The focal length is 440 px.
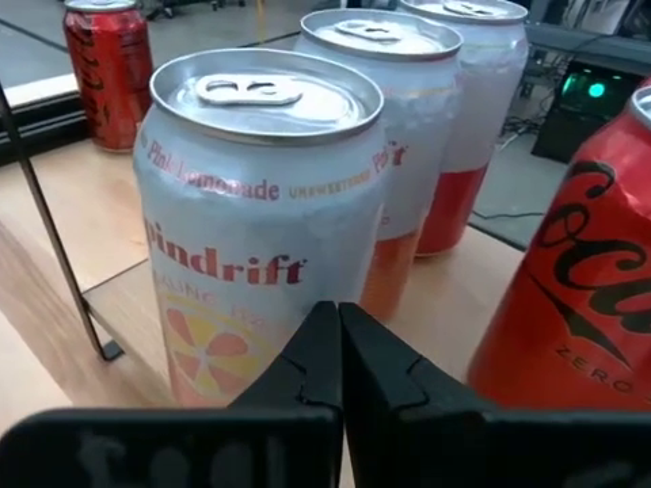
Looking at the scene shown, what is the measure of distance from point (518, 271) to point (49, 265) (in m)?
0.281

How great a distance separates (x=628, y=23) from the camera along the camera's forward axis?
2.245 metres

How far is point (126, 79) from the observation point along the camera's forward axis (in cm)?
35.9

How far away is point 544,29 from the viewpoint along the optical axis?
89.46 inches

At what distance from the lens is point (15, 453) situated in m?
0.032

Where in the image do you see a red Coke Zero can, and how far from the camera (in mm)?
(616, 298), 114 mm

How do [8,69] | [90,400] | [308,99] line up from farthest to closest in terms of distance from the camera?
[8,69] > [90,400] > [308,99]

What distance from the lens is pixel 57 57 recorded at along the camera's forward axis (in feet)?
9.300

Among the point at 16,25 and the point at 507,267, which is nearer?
the point at 507,267

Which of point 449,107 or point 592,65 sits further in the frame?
point 592,65

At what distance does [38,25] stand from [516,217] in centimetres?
355.9

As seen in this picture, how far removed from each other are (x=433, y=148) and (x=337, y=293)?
69mm

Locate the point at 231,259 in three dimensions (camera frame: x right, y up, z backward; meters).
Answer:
(-0.021, -0.003, -0.095)

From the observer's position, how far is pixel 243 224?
90 mm

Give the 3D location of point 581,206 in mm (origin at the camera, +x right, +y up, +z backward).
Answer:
(66, 10, -119)

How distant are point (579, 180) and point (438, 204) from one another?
0.328 ft

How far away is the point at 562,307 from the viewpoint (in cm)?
12.8

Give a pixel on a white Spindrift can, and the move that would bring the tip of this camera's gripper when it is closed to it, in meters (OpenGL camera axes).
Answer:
(250, 216), offset (-0.018, 0.025, 0.020)

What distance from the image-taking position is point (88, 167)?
1.235 feet
